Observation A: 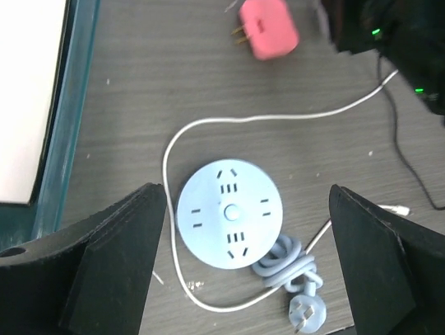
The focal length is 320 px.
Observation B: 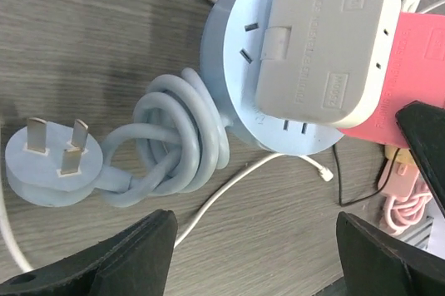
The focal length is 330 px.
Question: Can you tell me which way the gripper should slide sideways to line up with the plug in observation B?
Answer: Left.

